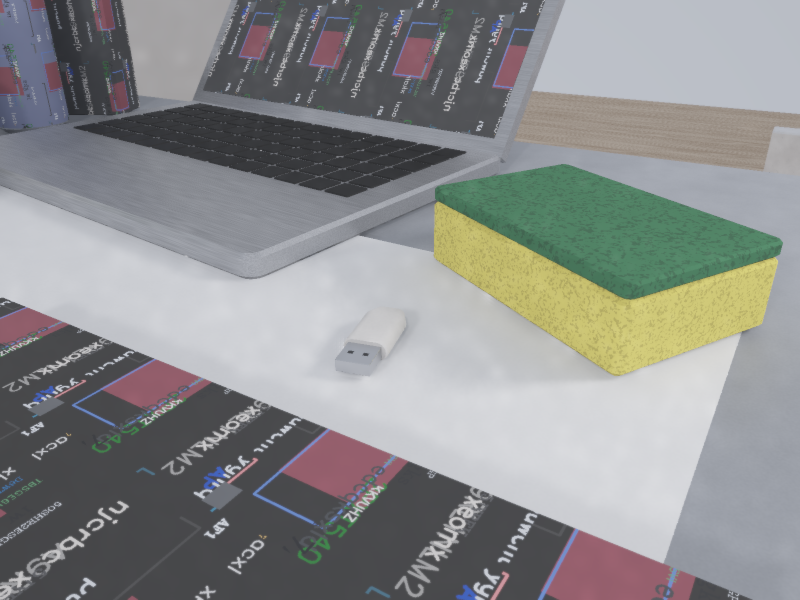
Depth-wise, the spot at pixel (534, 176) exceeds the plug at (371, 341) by 7.6 cm.
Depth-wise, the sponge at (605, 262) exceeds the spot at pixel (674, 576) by 8.6 cm.
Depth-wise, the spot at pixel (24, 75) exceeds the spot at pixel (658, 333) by 29.8 cm.
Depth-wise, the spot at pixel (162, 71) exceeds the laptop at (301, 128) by 268.2 cm.
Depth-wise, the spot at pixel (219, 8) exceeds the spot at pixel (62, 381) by 316.6 cm.
